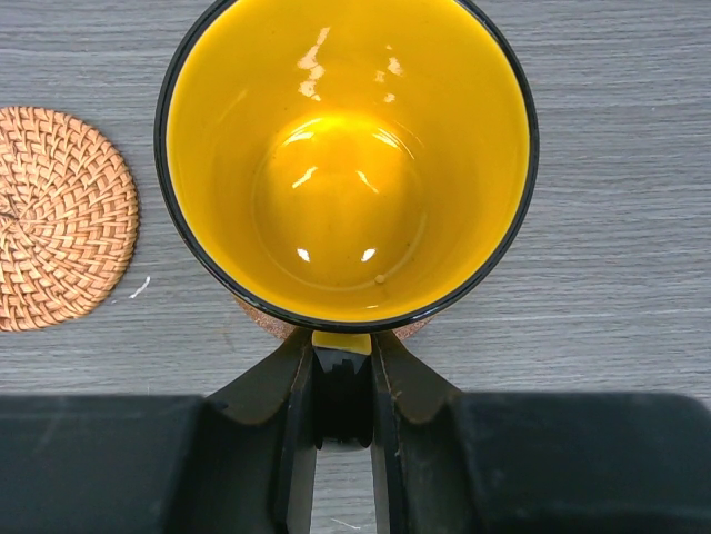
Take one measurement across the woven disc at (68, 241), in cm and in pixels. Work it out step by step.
True size ≈ 8.7 cm
Edge pixels: (68, 116), (68, 318)
Apparent size = 318 - 116 = 202 px
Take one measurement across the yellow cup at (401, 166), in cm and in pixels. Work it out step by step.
True size ≈ 8.6 cm
Edge pixels: (157, 166), (536, 166)
Apparent size = 536 - 157 = 379 px
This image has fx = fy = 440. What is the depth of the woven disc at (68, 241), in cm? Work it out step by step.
Distance = focal length × true size / apparent size = 440 × 8.7 / 202 = 19.0 cm
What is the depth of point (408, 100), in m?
0.130
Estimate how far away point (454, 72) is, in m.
0.112
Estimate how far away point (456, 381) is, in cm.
19.0
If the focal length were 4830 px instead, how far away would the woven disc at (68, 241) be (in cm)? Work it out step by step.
Distance = focal length × true size / apparent size = 4830 × 8.7 / 202 = 208.0 cm
